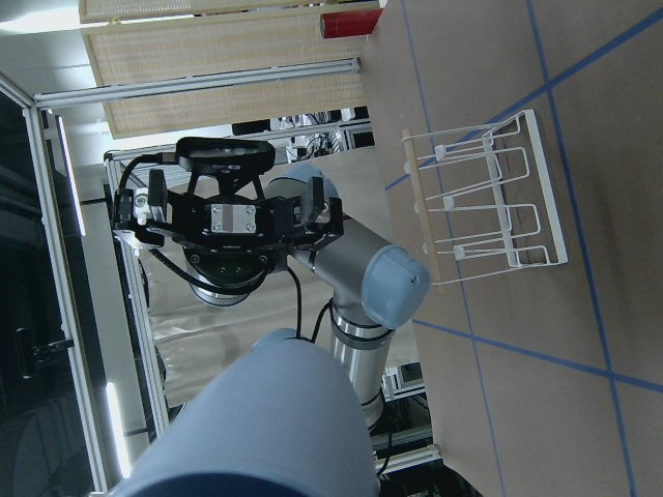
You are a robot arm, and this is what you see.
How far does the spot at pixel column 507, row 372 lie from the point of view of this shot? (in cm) around 91.1 centimeters
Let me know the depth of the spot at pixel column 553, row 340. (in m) around 0.743 meters
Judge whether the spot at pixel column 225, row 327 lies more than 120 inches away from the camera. no
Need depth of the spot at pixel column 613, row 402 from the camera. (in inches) around 25.1 inches
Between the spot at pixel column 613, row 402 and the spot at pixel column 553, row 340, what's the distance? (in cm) around 12.7 centimeters
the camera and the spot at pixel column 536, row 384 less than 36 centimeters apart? no
